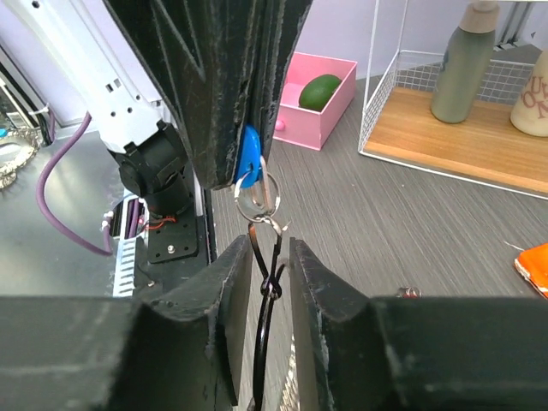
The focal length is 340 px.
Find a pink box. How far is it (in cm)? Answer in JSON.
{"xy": [303, 128], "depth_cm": 54.4}
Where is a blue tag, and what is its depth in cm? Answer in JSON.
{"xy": [250, 158], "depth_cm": 10.6}
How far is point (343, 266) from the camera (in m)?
0.424
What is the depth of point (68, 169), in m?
0.604
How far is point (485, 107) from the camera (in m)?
0.565
